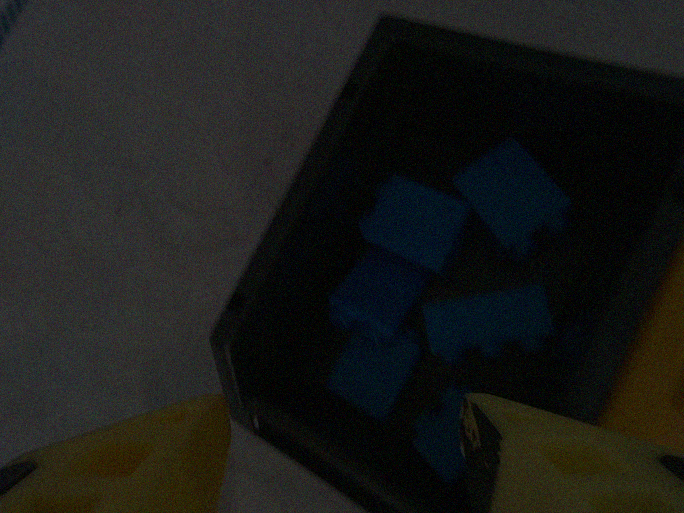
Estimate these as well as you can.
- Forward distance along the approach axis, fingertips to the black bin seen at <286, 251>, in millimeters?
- Estimated 74 millimeters.
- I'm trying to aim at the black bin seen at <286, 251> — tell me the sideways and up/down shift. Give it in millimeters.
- Move 21 millimeters left and 5 millimeters up to align with the black bin seen at <286, 251>.
